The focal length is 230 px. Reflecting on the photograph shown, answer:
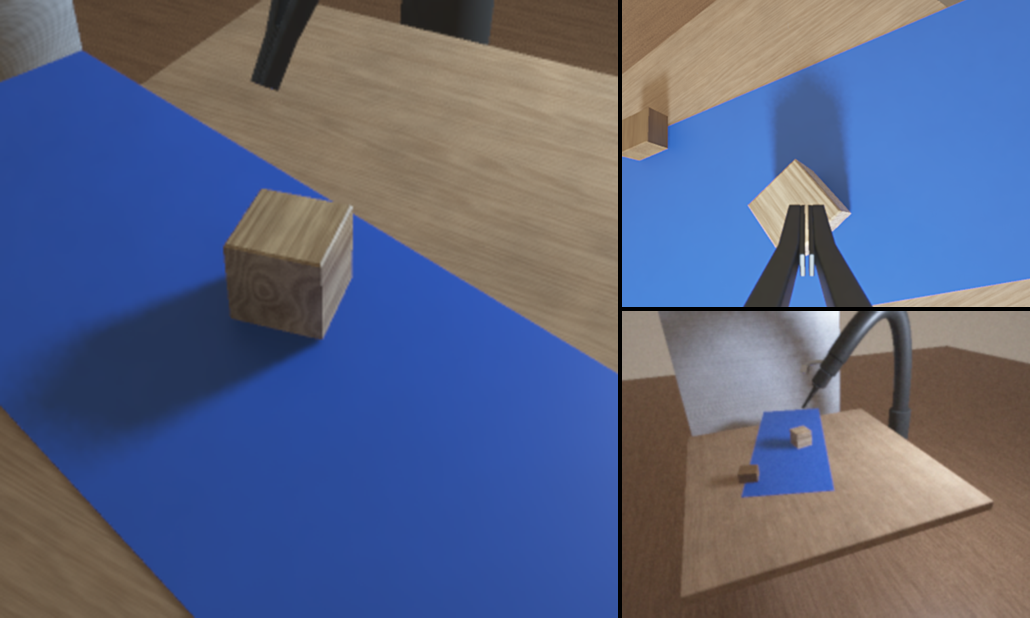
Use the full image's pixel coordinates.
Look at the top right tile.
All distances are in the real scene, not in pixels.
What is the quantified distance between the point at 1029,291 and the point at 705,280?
0.892 ft

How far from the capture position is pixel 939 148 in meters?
0.22

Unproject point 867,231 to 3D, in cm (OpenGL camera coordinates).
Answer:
(3.5, -6.8, -21.3)

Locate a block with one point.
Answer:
[794, 193]

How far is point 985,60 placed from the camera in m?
0.23

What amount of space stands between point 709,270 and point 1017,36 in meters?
0.38

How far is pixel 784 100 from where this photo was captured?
0.880 ft

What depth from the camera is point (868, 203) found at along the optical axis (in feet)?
0.72

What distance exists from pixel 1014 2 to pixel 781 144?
0.27 metres

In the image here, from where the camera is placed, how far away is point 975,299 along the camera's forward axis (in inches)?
7.39

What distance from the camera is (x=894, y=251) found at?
0.673 ft

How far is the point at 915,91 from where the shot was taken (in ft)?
0.77

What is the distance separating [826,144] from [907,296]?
0.473ft

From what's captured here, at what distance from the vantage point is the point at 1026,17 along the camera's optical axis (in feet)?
0.76

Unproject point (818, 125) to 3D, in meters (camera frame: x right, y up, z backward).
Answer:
(-0.009, 0.032, -0.250)
